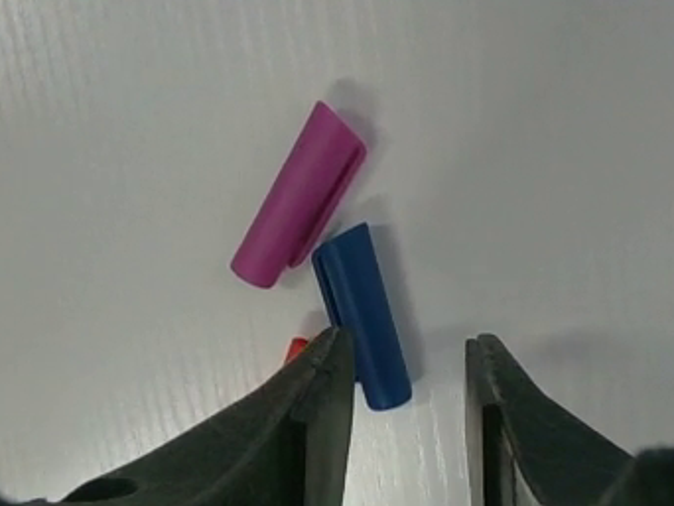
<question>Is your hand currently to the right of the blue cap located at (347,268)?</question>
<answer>yes</answer>
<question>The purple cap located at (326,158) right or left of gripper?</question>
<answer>left</answer>
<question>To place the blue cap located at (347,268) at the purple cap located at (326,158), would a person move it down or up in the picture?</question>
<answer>up</answer>
